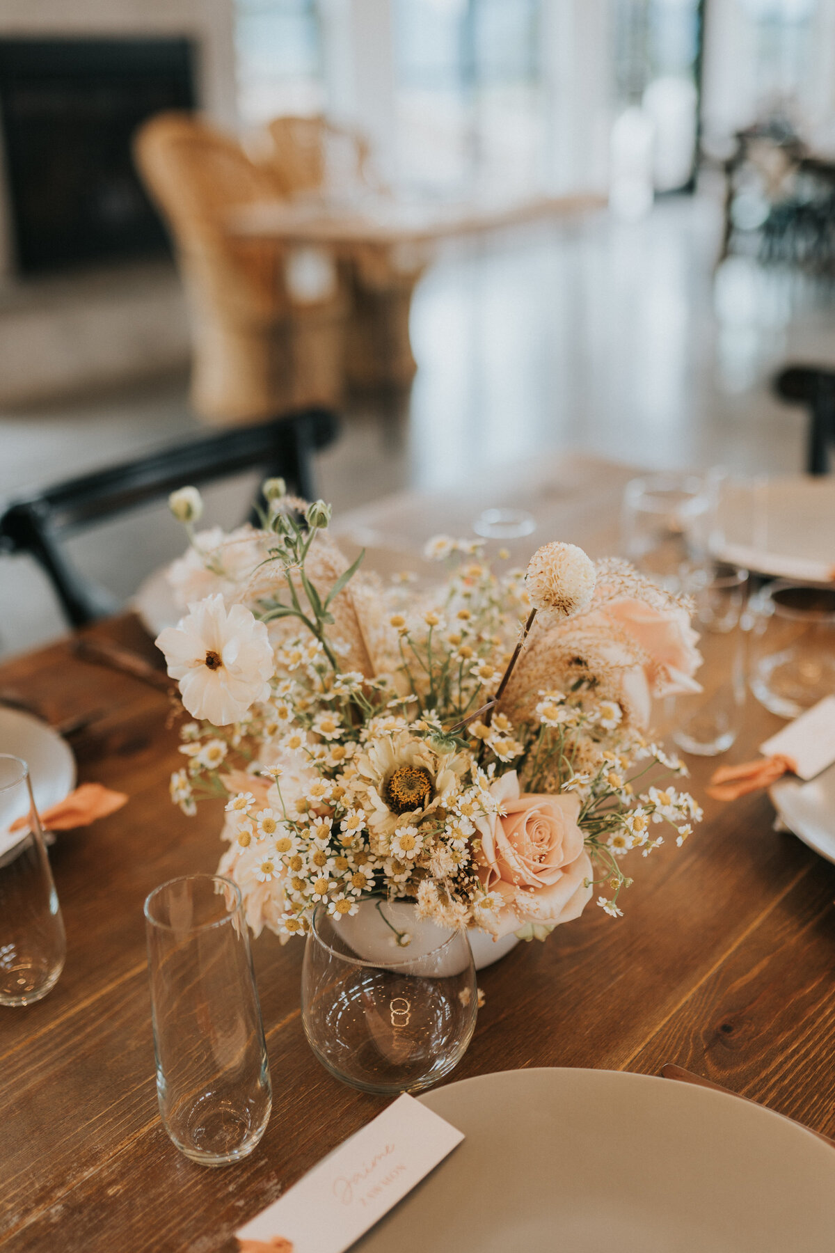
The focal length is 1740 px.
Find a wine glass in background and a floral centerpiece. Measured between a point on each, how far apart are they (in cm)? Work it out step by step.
Wine glass in background: at (719, 660), depth ≈ 126.6 cm
Floral centerpiece: at (423, 724), depth ≈ 89.5 cm
Gap across the image ≈ 21.8 cm
Depth gap = 126.6 - 89.5 = 37.1 cm
Total distance = sqrt(gap across the image^2 + depth gap^2) = sqrt(21.8^2 + 37.1^2) = 43.0 cm
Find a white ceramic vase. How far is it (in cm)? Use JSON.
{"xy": [421, 933], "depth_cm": 95.0}
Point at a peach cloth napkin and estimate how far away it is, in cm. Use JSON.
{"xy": [78, 808], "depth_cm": 114.0}
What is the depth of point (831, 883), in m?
1.10
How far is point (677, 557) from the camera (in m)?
1.39
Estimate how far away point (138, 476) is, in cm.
169.5
